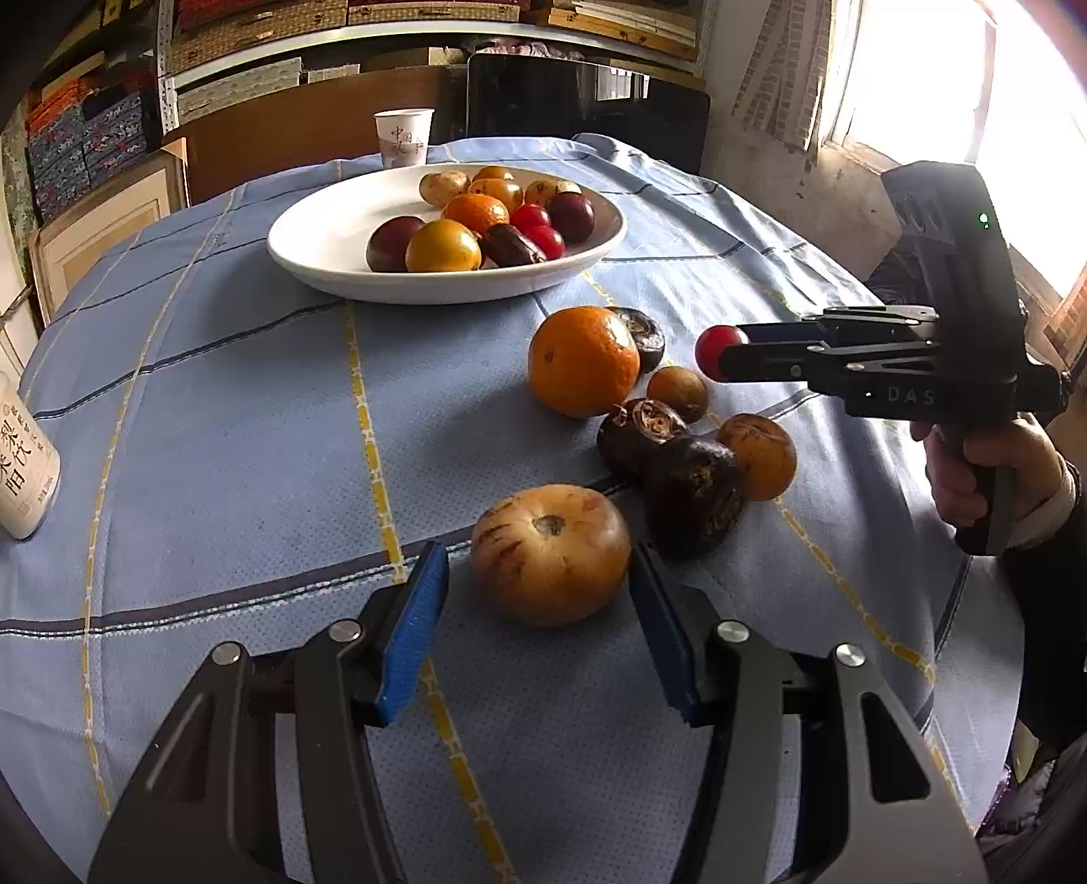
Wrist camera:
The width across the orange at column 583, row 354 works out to 45 mm.
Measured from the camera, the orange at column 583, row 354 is 154 mm away.
